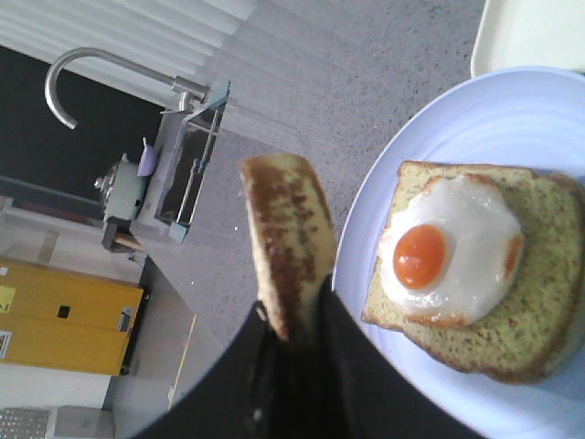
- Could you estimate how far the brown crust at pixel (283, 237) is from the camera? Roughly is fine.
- 10 cm.
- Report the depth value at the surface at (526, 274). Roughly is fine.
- 21 cm.
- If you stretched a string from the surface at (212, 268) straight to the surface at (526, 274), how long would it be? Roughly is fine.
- 57 cm.
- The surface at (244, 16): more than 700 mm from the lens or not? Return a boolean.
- True
